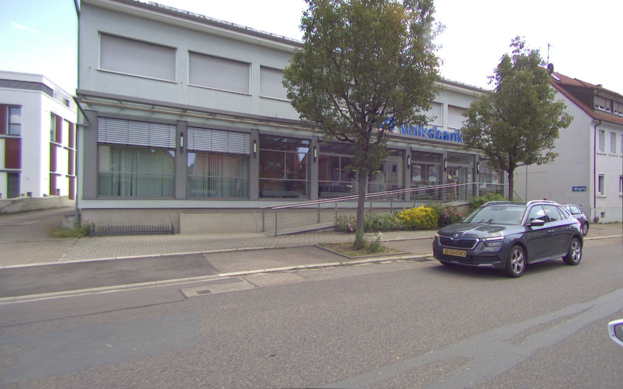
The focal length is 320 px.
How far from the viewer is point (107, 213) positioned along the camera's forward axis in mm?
11440

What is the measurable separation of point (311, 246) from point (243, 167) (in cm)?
591

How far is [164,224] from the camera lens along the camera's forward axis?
12.3 metres

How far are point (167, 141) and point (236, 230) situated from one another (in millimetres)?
4222

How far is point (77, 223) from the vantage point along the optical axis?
1106 cm

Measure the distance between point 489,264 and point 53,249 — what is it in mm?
10800

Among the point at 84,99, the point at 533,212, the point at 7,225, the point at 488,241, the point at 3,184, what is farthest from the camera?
the point at 3,184

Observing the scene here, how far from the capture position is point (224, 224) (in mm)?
12795

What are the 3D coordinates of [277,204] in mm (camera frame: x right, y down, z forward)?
(-1612, 316, 14296)

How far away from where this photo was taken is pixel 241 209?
13.7 metres

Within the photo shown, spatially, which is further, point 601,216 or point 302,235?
point 601,216

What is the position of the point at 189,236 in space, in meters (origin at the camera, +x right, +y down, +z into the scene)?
(-4.17, 1.27, 10.70)

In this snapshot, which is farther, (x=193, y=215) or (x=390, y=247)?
(x=193, y=215)

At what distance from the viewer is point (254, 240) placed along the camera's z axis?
1040 centimetres

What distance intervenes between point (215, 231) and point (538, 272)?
1017cm

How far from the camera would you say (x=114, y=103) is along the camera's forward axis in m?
10.0

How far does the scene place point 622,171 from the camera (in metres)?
23.8

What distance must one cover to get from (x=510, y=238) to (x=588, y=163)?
2095 centimetres

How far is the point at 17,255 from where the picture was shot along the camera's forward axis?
24.5 feet

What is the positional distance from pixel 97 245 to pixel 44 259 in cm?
162

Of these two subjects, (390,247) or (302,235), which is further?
(302,235)

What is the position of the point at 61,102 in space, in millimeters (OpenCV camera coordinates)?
(-26987, -9724, 34169)

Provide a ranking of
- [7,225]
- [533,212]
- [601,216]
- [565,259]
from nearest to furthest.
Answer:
[533,212], [565,259], [7,225], [601,216]
